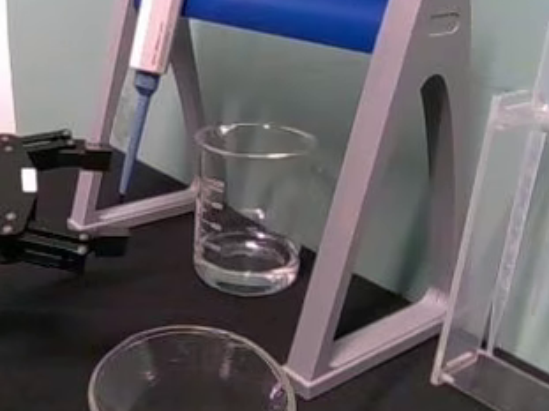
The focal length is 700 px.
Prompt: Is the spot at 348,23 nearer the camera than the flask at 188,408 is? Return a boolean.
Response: False

